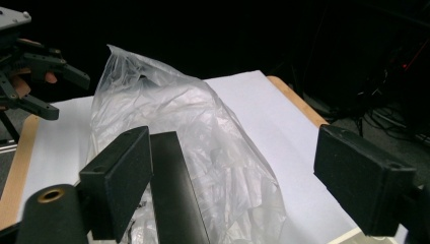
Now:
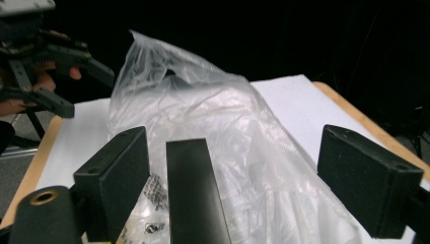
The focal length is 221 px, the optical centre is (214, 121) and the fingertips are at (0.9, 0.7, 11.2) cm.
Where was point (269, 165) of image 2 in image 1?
[224, 149]
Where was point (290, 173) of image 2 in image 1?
[238, 154]
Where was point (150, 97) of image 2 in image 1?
[126, 98]
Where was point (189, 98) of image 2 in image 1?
[159, 96]
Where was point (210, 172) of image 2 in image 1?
[181, 158]
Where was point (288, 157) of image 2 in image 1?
[236, 142]
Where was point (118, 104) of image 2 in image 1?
[98, 105]
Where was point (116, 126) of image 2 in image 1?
[97, 125]
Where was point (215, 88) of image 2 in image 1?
[182, 88]
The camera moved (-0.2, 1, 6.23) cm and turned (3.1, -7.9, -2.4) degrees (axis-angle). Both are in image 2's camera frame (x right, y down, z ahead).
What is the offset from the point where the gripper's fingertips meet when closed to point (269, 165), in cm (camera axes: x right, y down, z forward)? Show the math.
In image 1: (224, 149)
Lens distortion: small
Corrected for the turn = (224, 149) rotated by (-3.1, 7.9, 2.4) degrees = (254, 163)
Disparity in x = 254 - 269 = -15 px
Pixels from centre = 254 - 214 = 40 px
Depth = (focal length * move right - pixels from centre * move ahead) / disparity = (221 * (-0.2) - 40 * 6.23) / (-15) = (-44.2 - 249.2) / (-15) = -293.4 / (-15) = 19.6 cm
Right of the camera = (x - centre x) * depth / focal length = (269 - 214) * 19.6 / 221 = 4.9 cm
Down from the camera = (y - centre y) * depth / focal length = (165 - 121) * 19.6 / 221 = 3.9 cm
Offset = (right, down, depth) - fingertips = (4.9, 3.9, 19.6) - (0.9, 0.7, 11.2) = (4.0, 3.2, 8.4) cm
Between the fingers? no
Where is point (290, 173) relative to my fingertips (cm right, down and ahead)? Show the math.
In image 1: (238, 154)
Lens distortion: small
Corrected for the turn = (238, 154) rotated by (-3.1, 7.9, 2.4) degrees = (268, 169)
Disparity in x = 268 - 290 = -22 px
Pixels from centre = 268 - 214 = 54 px
Depth = (focal length * move right - pixels from centre * move ahead) / disparity = (221 * (-0.2) - 54 * 6.23) / (-22) = (-44.2 - 336.42) / (-22) = -380.62 / (-22) = 17.3 cm
Right of the camera = (x - centre x) * depth / focal length = (290 - 214) * 17.3 / 221 = 5.9 cm
Down from the camera = (y - centre y) * depth / focal length = (173 - 121) * 17.3 / 221 = 4.1 cm
Offset = (right, down, depth) - fingertips = (5.9, 4.1, 17.3) - (0.9, 0.7, 11.2) = (5.0, 3.4, 6.1) cm
Between the fingers? no
